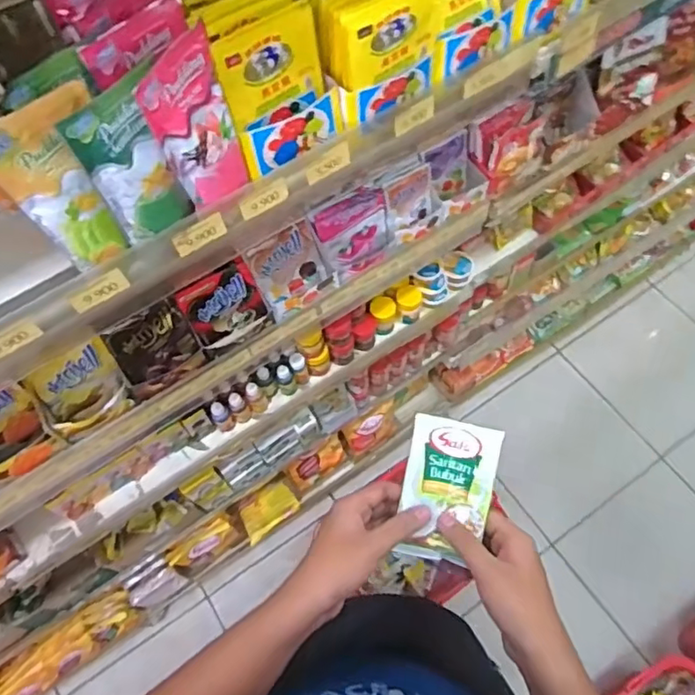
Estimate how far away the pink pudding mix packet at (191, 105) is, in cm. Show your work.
Edge pixels: (165, 48), (213, 204)
Actual size ≈ 13.9 cm
Size in pixels = √((213 − 165)² + (204 − 48)²) = 163 px
Focal length ≈ 580 px
Distance from the camera = focal length × actual size ÷ size in pixels = 580 × 13.9 ÷ 163 = 49.5 cm
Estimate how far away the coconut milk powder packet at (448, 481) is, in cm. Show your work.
Edge pixels: (461, 421), (433, 561)
Actual size ≈ 12.4 cm
Size in pixels = √((461 − 433)² + (561 − 421)²) = 143 px
Distance from the camera = focal length × actual size ÷ size in pixels = 580 × 12.4 ÷ 143 = 50.3 cm
